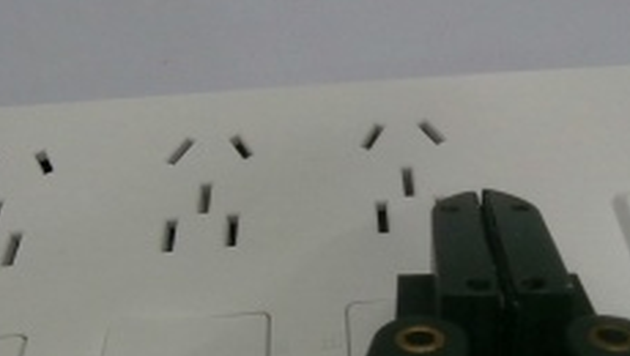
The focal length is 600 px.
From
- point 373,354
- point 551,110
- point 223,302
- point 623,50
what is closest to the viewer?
point 373,354

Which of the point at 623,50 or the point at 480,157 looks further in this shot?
the point at 623,50

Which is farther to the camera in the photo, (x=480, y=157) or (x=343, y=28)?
(x=343, y=28)

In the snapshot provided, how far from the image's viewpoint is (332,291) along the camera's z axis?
115 millimetres

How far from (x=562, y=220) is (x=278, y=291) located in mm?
61

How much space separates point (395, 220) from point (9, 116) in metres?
0.098

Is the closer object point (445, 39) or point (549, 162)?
point (549, 162)

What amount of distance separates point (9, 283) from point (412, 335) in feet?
0.293

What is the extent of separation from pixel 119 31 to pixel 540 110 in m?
0.148

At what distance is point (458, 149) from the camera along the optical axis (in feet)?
0.442

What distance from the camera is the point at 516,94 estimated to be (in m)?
0.144

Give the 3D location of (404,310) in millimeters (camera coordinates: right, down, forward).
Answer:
(13, 19, 84)

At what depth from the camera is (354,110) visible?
146mm

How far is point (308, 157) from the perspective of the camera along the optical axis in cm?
13.8

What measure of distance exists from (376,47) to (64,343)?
0.130m

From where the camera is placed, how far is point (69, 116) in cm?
15.6

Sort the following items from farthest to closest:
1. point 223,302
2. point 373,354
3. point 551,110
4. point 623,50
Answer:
point 623,50 > point 551,110 > point 223,302 > point 373,354

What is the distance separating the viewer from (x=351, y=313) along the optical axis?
112mm

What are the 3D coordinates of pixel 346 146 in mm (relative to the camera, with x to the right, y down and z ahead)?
(8, -7, 139)

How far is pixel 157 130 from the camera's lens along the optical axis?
0.150 metres

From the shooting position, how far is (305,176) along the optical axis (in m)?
0.135

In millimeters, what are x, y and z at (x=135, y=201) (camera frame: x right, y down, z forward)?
(-38, 5, 136)

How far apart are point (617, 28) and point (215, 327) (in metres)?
0.166
